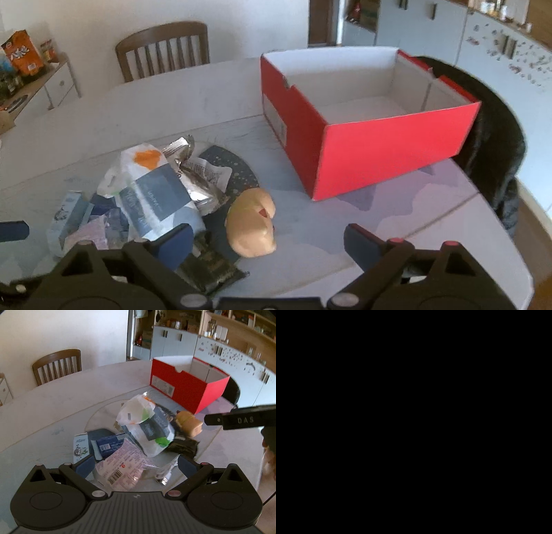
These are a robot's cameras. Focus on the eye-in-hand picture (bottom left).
Work out how far the tan bun-shaped toy at [188, 422] is from the camera's viewpoint. No need to be exact.
Answer: approx. 28 centimeters
What distance separates the pink barcoded packet at [122, 469] from the camera? No need to be exact.
Answer: approx. 18 centimeters
I'm trying to figure out if the white plastic bag at [146, 427] or the point at [55, 331] is closer to the camera. Which?
Answer: the white plastic bag at [146, 427]
From where the camera stands, is the point at [52, 435] or the blue packet at [110, 445] closer?
Answer: the blue packet at [110, 445]
Looking at this photo, what's the depth of the point at [53, 371]? No need to be exact.
Answer: approx. 88 centimeters
The point at [60, 470] is how far from the camera? No need to be exact.
Answer: approx. 8 centimeters
